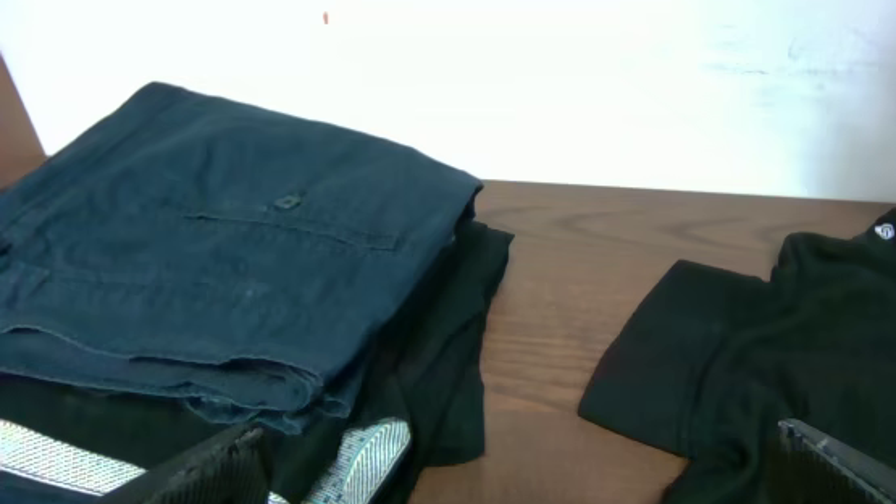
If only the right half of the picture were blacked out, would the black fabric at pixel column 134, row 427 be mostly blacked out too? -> no
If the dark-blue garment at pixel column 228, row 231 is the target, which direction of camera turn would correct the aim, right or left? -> left
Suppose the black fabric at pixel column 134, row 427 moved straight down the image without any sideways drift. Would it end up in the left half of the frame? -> yes
